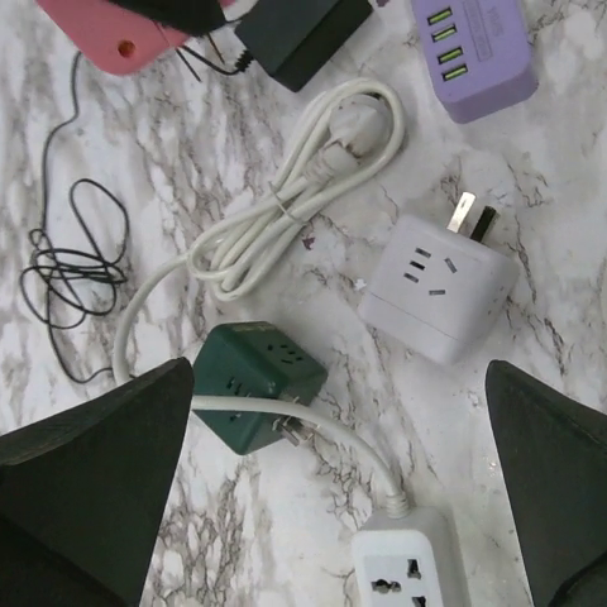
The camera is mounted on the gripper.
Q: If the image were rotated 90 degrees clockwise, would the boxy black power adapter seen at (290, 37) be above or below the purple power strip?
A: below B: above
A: B
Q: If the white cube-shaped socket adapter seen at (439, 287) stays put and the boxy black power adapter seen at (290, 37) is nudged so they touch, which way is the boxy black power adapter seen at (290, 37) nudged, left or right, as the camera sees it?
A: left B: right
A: B
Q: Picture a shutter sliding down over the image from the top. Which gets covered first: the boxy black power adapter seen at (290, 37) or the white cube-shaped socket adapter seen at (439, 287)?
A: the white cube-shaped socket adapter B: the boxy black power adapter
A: B
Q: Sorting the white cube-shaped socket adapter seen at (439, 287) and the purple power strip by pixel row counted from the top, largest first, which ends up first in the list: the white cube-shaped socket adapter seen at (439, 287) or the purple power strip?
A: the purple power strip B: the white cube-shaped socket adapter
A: B
